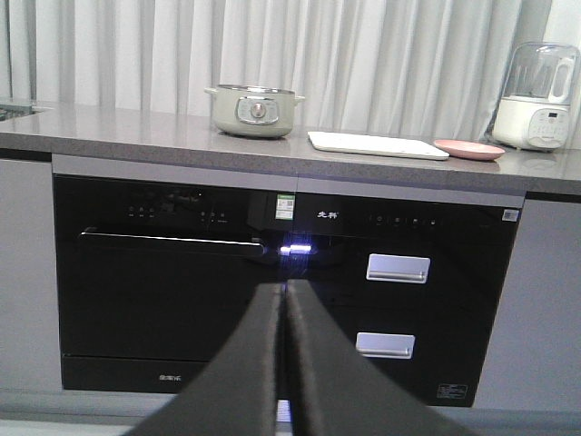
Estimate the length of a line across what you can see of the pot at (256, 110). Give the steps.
True size ≈ 23.1 cm
Endpoints: (212, 108), (293, 113)
Size in the image = √((293 - 212)² + (113 - 108)²) = 81 px
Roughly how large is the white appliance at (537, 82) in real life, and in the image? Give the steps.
True size ≈ 37.3 cm
Endpoints: (528, 148), (543, 42)
Size in the image = √((543 - 528)² + (148 - 42)²) = 107 px
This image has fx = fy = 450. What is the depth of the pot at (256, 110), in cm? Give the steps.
Depth = focal length × true size / size in the image = 450 × 23.1 / 81 = 128.3 cm
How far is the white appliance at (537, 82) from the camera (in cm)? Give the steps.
Depth = focal length × true size / size in the image = 450 × 37.3 / 107 = 156.9 cm
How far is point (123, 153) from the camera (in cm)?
106.0
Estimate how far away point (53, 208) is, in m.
1.098
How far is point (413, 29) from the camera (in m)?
1.606
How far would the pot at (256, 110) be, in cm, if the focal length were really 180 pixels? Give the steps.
Depth = focal length × true size / size in the image = 180 × 23.1 / 81 = 51.3 cm
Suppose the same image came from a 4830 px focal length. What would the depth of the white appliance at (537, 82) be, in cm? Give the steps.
Depth = focal length × true size / size in the image = 4830 × 37.3 / 107 = 1683.7 cm
